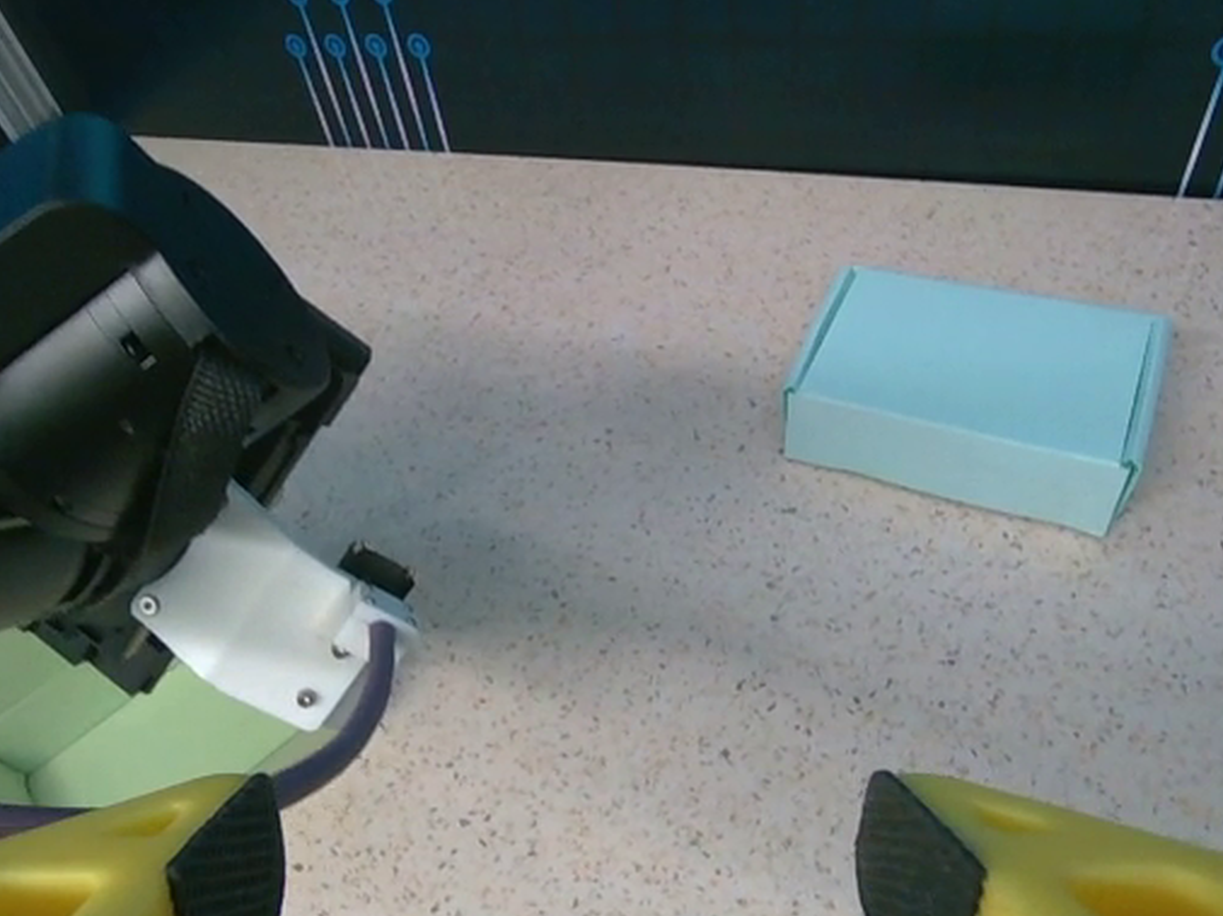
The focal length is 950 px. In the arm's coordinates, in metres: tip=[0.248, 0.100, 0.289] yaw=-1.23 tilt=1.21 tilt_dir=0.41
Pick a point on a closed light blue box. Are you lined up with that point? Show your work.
Closed light blue box: pixel (980, 399)
Spot straight below the gripper: below the picture
Offset right in the picture ~ 0.150 m
Offset up in the picture ~ 0.276 m
Picture right, in the arm's axes = (cos(yaw), sin(yaw)) = (cos(-1.23), sin(-1.23)) = (0.334, -0.942)
Picture up, in the arm's axes = (-sin(yaw), cos(yaw)) = (0.942, 0.334)
Move = offset right * picture right + offset up * picture up = 0.150 * (0.334, -0.942) + 0.276 * (0.942, 0.334) = (0.310, -0.049) m
Goal = tip + move = (0.248, 0.100) + (0.310, -0.049) = (0.558, 0.051) m
Distance to move = sqrt(0.310**2 + (-0.049)**2) = 0.314 m
Lined up (within 0.02 m)? 0.314 >= 0.02, so no
